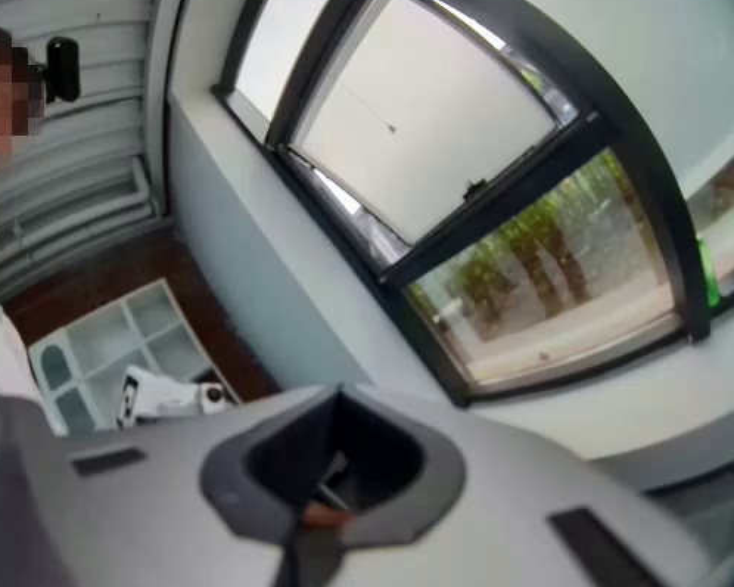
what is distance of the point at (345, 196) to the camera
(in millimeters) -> 1002
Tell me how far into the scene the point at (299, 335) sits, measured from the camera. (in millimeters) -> 907
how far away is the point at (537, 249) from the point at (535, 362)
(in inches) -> 20.1
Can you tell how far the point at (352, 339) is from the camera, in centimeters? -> 75.8
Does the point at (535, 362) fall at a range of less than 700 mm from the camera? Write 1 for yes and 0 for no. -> 0
